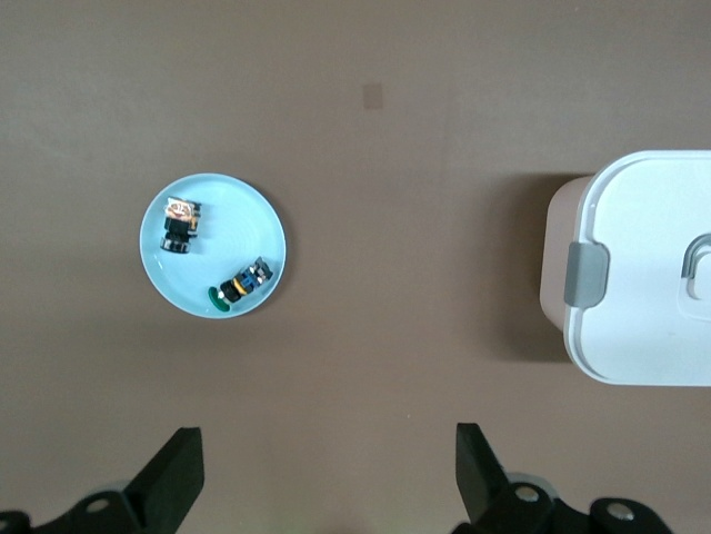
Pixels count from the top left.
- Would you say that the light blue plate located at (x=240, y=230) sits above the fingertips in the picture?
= yes
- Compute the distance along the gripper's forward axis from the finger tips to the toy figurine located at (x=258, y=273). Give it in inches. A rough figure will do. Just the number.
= 15
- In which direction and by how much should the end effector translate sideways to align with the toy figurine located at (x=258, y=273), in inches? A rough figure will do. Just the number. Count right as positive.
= -5
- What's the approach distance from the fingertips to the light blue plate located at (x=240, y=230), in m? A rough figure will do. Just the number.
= 0.40
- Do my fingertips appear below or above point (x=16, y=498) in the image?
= above
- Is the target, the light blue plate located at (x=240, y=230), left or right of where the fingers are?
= left
